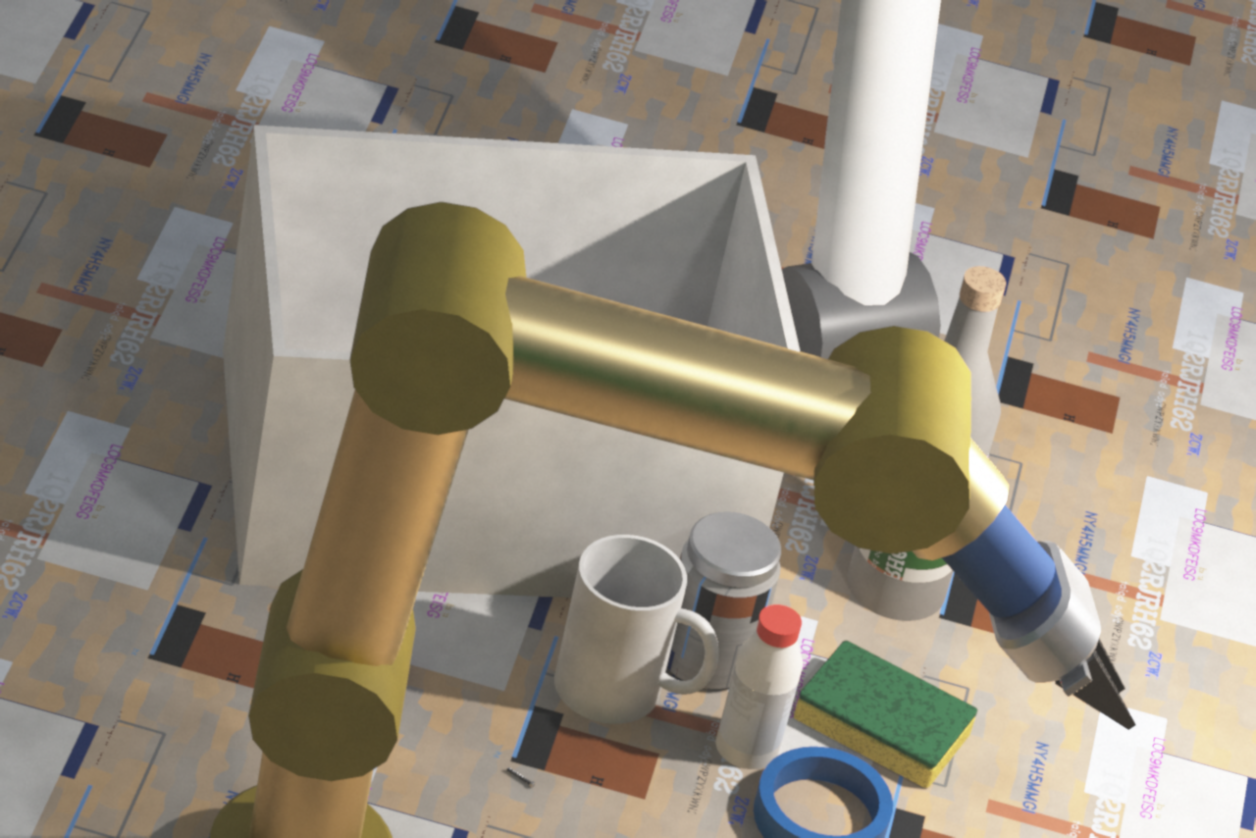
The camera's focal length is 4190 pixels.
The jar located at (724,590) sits 2.97 metres from the camera.
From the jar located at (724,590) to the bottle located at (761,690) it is 0.08 metres.
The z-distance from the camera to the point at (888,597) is 3.11 metres.
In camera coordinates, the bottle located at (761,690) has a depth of 2.93 metres.
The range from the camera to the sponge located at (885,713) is 3.01 metres.
